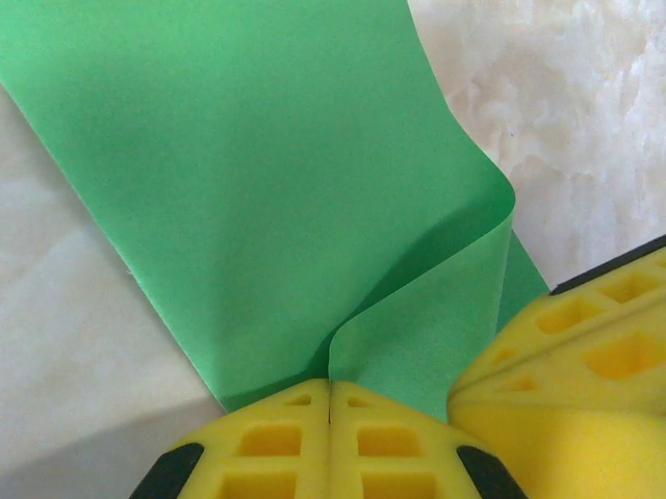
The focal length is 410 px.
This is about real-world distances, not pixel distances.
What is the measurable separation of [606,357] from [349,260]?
55mm

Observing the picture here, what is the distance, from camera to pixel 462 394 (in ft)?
0.238

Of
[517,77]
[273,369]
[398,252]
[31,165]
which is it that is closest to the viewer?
[31,165]

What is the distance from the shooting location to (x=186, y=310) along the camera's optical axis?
0.079 metres

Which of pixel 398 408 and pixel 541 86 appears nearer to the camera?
pixel 398 408

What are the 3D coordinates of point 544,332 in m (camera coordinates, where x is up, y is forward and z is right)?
(-0.016, 0.080, 0.043)

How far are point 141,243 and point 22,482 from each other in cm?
4.3

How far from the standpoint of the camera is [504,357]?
0.077m

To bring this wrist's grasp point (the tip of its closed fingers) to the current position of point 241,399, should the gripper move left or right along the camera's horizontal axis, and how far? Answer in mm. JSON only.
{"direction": "left", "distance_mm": 18}

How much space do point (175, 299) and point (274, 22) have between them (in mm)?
64

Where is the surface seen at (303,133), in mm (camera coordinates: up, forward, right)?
(27, 94, -5)

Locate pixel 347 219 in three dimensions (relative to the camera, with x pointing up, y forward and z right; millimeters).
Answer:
(8, 99, 5)

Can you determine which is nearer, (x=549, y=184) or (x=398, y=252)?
(x=398, y=252)

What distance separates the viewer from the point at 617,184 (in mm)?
181

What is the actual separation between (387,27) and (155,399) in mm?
106

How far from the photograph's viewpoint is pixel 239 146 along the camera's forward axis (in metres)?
0.085

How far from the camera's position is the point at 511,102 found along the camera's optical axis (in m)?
0.139

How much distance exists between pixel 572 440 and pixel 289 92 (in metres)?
0.083

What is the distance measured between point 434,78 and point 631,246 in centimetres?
13.7

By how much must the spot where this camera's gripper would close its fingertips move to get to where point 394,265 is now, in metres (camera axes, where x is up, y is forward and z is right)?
(0.031, 0.014, 0.017)

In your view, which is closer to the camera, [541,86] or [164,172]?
[164,172]

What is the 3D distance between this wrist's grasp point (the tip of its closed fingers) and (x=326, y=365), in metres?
0.008

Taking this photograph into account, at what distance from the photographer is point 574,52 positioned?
6.44 inches

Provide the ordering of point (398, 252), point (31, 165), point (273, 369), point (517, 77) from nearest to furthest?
point (31, 165), point (273, 369), point (398, 252), point (517, 77)

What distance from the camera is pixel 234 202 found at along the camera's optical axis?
8.4 cm

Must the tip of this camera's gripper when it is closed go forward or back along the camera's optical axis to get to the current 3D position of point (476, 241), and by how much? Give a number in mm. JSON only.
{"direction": "forward", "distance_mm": 30}

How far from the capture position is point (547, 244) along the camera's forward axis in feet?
0.489
